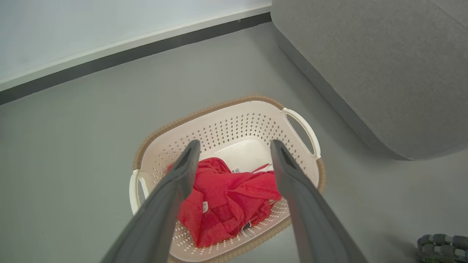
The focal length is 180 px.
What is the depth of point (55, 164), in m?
0.41
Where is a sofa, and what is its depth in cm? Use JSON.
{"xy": [365, 55], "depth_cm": 33.8}
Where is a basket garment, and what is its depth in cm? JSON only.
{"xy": [226, 197], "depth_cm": 34.7}
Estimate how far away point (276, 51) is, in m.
0.63
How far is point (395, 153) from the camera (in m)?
0.39
